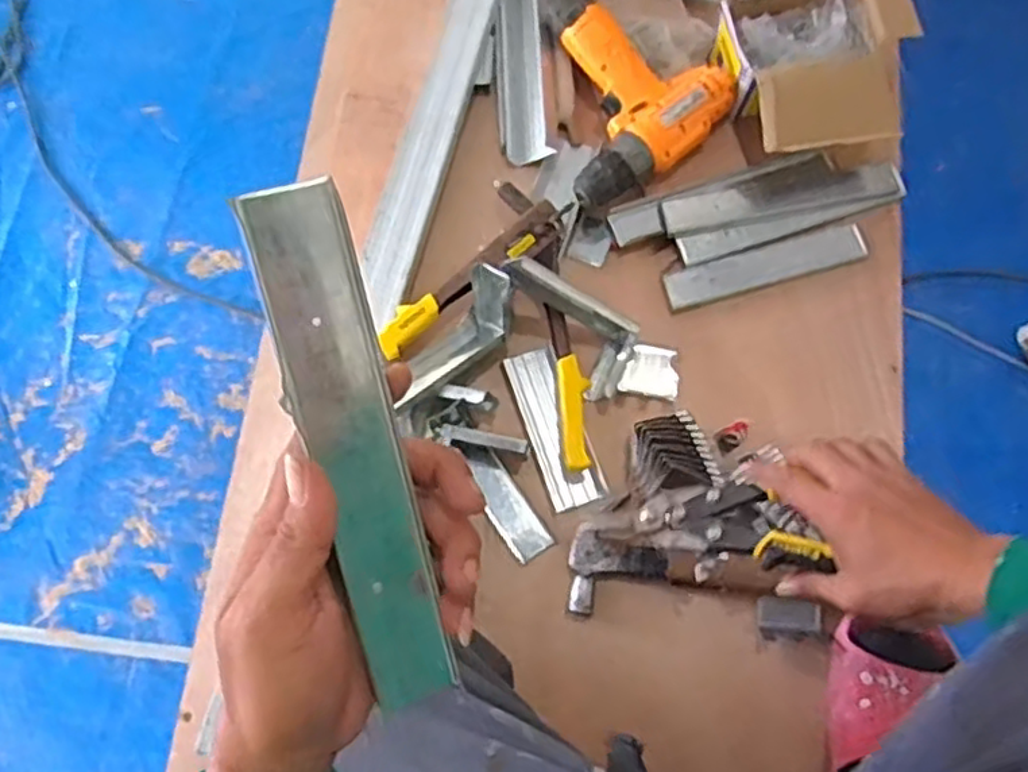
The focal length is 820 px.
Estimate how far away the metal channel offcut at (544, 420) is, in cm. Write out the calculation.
Edge pixels: (527, 351), (584, 506)
True span ≈ 15.0 cm
Span in pixels = sqrt((584 - 527)^2 + (506 - 351)^2) = 165 px
Depth = focal length * true span / span in pixels = 820 * 15.0 / 165 = 74.5 cm
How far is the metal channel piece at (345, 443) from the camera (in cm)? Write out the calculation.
Edge pixels: (280, 186), (426, 696)
True span ≈ 21.5 cm
Span in pixels = sqrt((426 - 280)^2 + (696 - 186)^2) = 530 px
Depth = focal length * true span / span in pixels = 820 * 21.5 / 530 = 33.3 cm
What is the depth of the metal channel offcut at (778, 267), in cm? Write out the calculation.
Edge pixels: (665, 294), (864, 238)
True span ≈ 19.9 cm
Span in pixels = sqrt((864 - 665)^2 + (294 - 238)^2) = 207 px
Depth = focal length * true span / span in pixels = 820 * 19.9 / 207 = 78.8 cm
